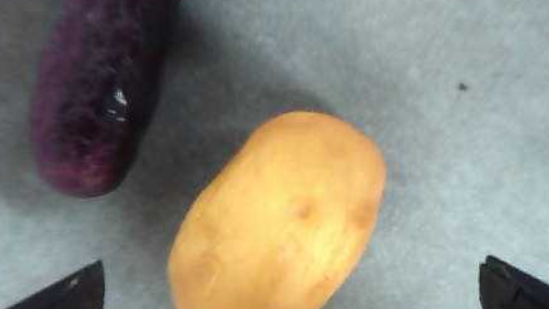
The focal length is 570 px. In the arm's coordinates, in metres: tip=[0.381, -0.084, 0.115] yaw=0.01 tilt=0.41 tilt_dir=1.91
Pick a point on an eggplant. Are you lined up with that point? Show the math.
Eggplant: at (95, 96)
Going straight down, the gripper lands at: (313, 251)
Offset right in the picture ≈ -0.079 m
Offset up in the picture ≈ 0.054 m
Picture right, in the arm's axes = (cos(yaw), sin(yaw)) = (cos(0.01), sin(0.01)) = (1.000, 0.010)
Picture up, in the arm's axes = (-sin(yaw), cos(yaw)) = (-0.010, 1.000)
Move = offset right × picture right + offset up × picture up = -0.079 × (1.000, 0.010) + 0.054 × (-0.010, 1.000) = (-0.080, 0.053) m
Goal = tip + move = (0.381, -0.084) + (-0.080, 0.053) = (0.301, -0.031) m
Distance to move = √((-0.080)² + 0.053²) = 0.096 m
Lined up (within 0.02 m)? 0.096 ≥ 0.02, so no
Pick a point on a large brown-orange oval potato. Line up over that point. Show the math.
Large brown-orange oval potato: at (273, 236)
Going straight down, the gripper lands at: (313, 251)
Offset right in the picture ≈ -0.013 m
Offset up in the picture ≈ 0.005 m
Picture right, in the arm's axes = (cos(yaw), sin(yaw)) = (cos(0.01), sin(0.01)) = (1.000, 0.010)
Picture up, in the arm's axes = (-sin(yaw), cos(yaw)) = (-0.010, 1.000)
Move = offset right × picture right + offset up × picture up = -0.013 × (1.000, 0.010) + 0.005 × (-0.010, 1.000) = (-0.013, 0.005) m
Goal = tip + move = (0.381, -0.084) + (-0.013, 0.005) = (0.368, -0.079) m
Distance to move = √((-0.013)² + 0.005²) = 0.014 m
Lined up to begin with (within 0.02 m)? 0.014 < 0.02, so yes
